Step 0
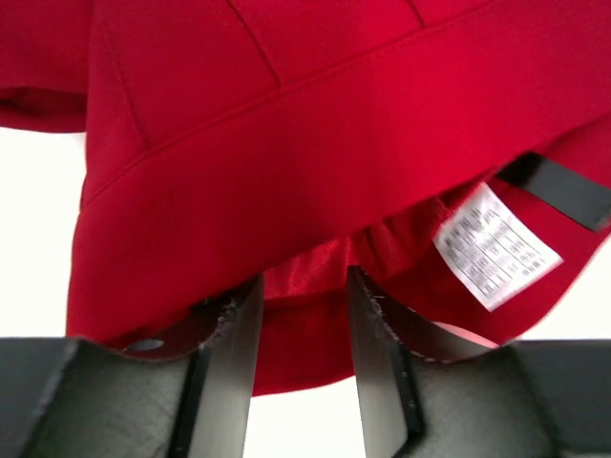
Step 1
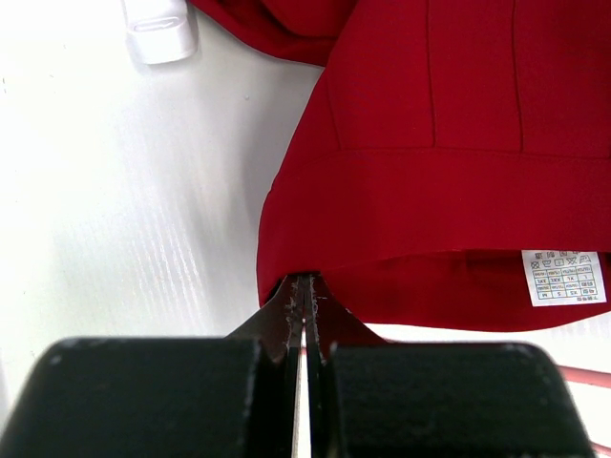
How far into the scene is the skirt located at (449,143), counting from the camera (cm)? 15 centimeters
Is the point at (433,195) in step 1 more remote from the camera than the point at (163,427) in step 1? Yes
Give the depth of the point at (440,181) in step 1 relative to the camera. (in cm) 14 centimeters
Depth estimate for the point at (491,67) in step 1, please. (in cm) 15 centimeters
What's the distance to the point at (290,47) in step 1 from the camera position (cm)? 18 centimeters
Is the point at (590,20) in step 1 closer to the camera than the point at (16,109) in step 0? No
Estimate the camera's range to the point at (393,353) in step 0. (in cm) 7 centimeters
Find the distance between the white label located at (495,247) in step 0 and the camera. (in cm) 11 centimeters
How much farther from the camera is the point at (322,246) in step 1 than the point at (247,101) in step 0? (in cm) 4 centimeters
